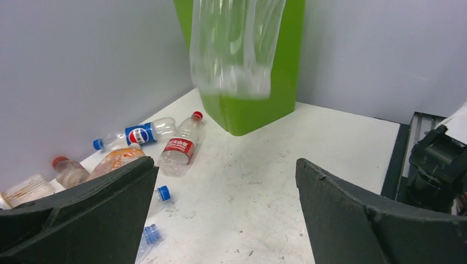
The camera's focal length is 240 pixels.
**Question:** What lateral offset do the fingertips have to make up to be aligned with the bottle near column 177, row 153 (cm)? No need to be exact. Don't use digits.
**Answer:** thirteen centimetres left

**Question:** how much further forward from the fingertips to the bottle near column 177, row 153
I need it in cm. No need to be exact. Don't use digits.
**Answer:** twenty-five centimetres

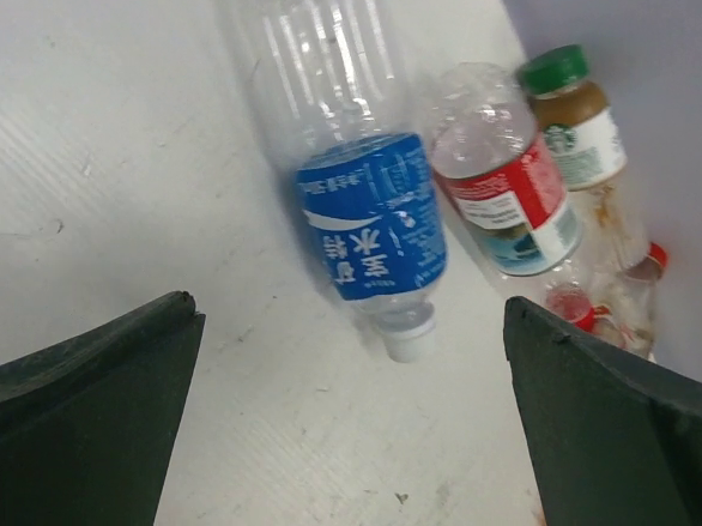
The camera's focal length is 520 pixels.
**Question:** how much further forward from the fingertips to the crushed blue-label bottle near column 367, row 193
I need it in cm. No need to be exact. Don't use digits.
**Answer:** eight centimetres

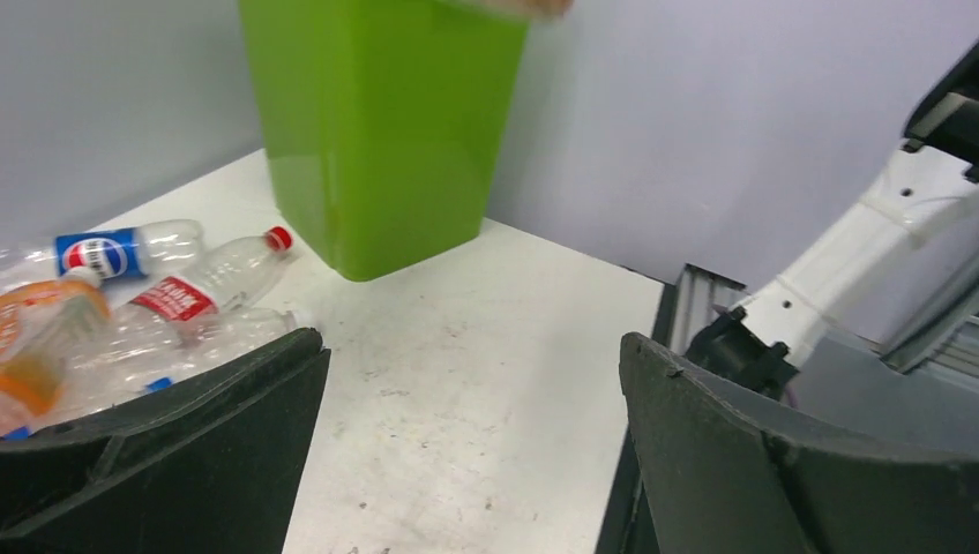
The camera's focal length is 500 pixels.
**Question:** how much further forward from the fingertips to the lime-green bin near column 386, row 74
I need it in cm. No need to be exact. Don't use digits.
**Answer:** thirty-seven centimetres

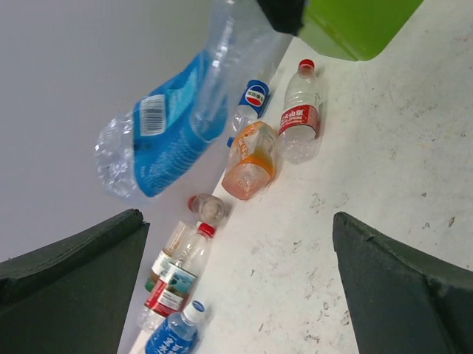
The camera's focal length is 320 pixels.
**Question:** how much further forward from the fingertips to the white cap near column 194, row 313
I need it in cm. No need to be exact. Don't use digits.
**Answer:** eight centimetres

